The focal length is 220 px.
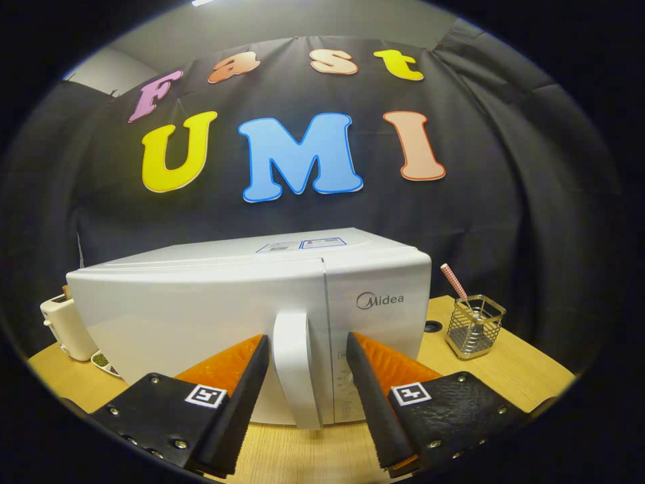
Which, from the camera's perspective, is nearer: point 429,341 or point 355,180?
point 429,341

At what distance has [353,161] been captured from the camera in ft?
1.868

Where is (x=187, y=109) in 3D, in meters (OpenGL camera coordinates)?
(-0.465, 0.550, -0.533)

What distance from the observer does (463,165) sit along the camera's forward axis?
562mm

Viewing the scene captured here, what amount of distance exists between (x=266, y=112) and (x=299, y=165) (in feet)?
0.796

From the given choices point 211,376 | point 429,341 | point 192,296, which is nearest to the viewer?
point 211,376

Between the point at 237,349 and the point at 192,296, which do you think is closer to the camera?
the point at 237,349

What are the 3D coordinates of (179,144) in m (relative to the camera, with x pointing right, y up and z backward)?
(-0.455, 0.371, -0.539)

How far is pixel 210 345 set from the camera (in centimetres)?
14.3

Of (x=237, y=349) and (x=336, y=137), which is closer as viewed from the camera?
(x=237, y=349)

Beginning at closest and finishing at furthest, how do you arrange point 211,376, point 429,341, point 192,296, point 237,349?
point 211,376, point 237,349, point 192,296, point 429,341

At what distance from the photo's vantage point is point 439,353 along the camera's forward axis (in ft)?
1.014

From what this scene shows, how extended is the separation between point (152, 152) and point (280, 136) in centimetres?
46.4

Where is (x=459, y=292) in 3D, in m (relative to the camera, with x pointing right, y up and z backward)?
(0.252, -0.101, -0.336)

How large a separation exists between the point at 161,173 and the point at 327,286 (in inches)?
28.22

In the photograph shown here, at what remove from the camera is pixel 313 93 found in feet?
1.809

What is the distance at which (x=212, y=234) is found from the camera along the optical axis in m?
0.566

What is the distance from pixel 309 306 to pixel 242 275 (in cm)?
5.2

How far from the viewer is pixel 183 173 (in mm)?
546

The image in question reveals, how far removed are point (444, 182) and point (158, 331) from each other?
0.743 metres

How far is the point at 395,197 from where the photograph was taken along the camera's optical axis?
22.88 inches

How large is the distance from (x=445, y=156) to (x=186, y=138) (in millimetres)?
831

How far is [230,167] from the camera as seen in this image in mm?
552
